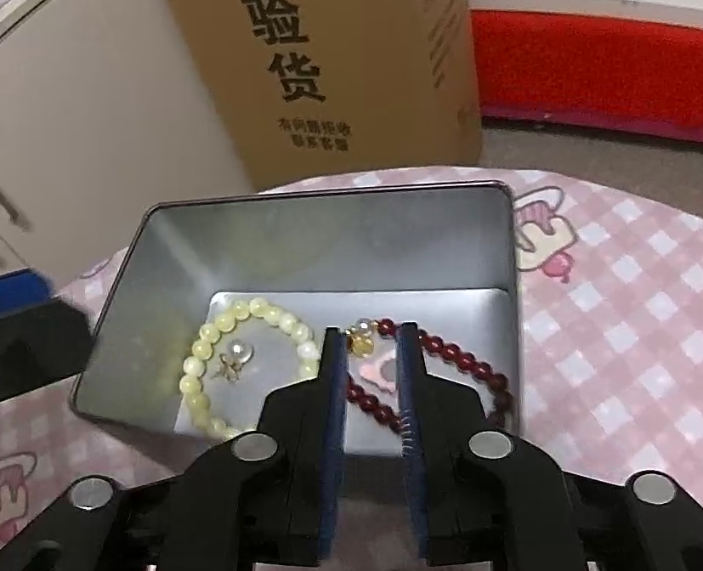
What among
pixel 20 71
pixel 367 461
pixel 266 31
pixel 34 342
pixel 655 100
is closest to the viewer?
pixel 34 342

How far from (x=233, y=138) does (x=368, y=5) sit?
0.488 metres

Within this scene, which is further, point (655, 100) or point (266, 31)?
point (655, 100)

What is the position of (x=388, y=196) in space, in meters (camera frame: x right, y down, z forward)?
(0.013, -0.031, 0.182)

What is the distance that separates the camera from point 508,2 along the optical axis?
978 millimetres

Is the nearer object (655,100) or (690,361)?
(690,361)

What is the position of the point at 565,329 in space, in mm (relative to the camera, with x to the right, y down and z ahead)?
(89, 20, 206)

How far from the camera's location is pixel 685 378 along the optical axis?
17.9 cm

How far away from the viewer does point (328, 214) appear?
19.5 centimetres

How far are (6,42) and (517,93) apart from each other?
1.047m

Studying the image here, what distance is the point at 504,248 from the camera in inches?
7.66

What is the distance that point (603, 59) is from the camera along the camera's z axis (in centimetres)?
95.8

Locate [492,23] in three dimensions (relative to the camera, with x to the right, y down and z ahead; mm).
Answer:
(300, -549, 986)

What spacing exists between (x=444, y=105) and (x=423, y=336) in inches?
30.20

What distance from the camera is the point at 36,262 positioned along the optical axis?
721 mm

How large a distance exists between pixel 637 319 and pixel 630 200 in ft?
0.219

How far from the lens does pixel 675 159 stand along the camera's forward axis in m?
1.089

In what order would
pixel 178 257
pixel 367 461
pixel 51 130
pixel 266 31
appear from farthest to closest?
pixel 266 31 → pixel 51 130 → pixel 178 257 → pixel 367 461

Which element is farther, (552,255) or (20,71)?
(20,71)

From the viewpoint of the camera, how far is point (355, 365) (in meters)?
0.218

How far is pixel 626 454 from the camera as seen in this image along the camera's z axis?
171mm

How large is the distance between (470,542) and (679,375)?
0.158m

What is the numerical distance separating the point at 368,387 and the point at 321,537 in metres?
0.139
